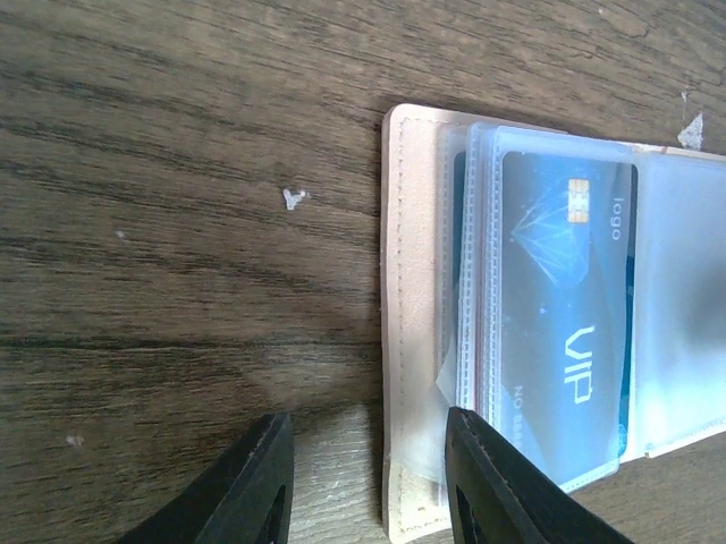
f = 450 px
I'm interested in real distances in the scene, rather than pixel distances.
Calculate the distance from the spot at pixel (320,518) to the spot at pixel (174,266). 0.067m
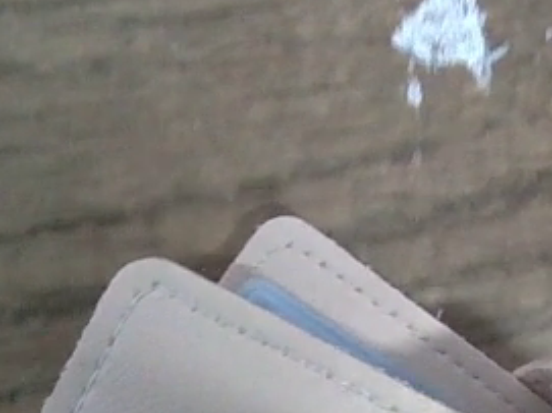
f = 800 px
Calculate the distance from the spot at pixel (237,27) to the spot at pixel (404,190). 0.032m
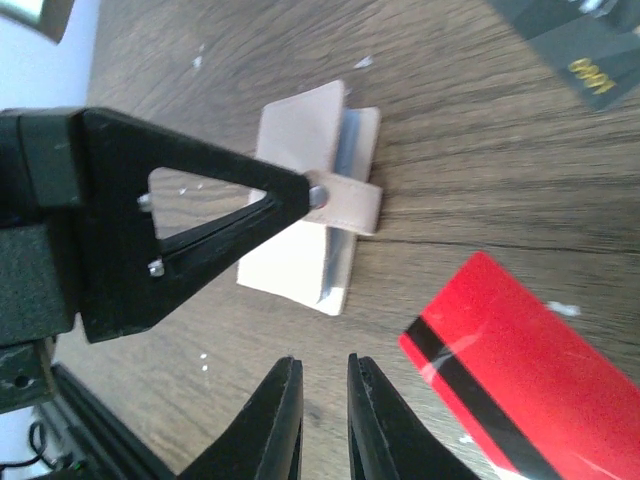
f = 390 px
Calculate the distance from the spot at pixel (68,429) to the spot at pixel (476,445). 0.479m
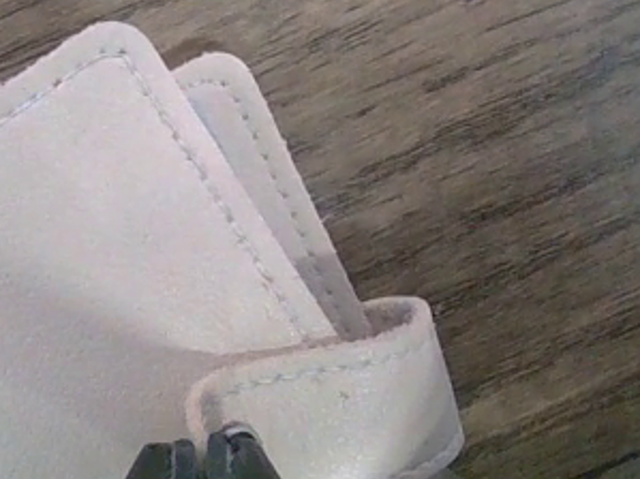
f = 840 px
Calculate the distance from the spot at pixel (446,420) to the spot at pixel (268,428). 0.027m
